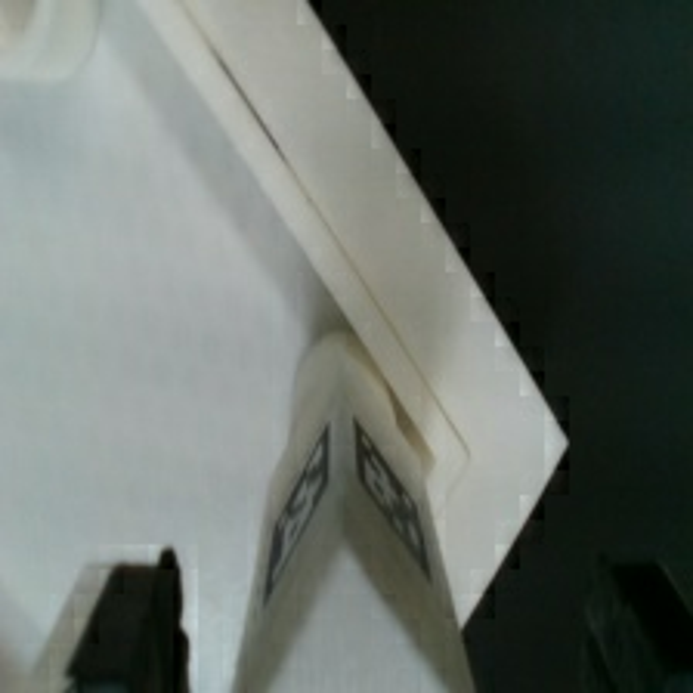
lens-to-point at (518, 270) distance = 0.159 meters.
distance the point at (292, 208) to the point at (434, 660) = 0.074 meters.
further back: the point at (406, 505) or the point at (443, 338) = The point at (443, 338).
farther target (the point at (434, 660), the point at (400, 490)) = The point at (400, 490).
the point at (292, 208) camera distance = 0.125 meters.
